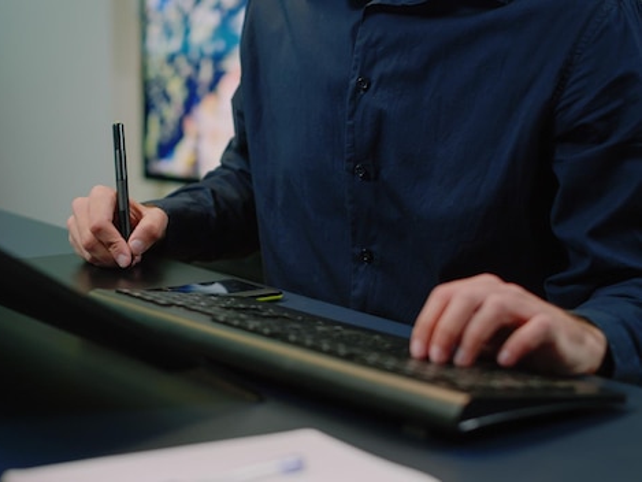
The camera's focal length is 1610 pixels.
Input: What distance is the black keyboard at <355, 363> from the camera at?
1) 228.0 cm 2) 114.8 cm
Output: 2) 114.8 cm
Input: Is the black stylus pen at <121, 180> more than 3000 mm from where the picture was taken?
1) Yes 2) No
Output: 2) No
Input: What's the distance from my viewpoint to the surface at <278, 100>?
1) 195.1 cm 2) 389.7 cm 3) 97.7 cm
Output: 1) 195.1 cm
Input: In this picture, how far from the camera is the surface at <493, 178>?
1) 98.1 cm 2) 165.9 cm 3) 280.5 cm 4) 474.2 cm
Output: 2) 165.9 cm
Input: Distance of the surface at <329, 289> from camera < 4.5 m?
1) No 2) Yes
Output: 2) Yes
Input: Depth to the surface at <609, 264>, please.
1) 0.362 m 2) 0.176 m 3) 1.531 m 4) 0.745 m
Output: 3) 1.531 m
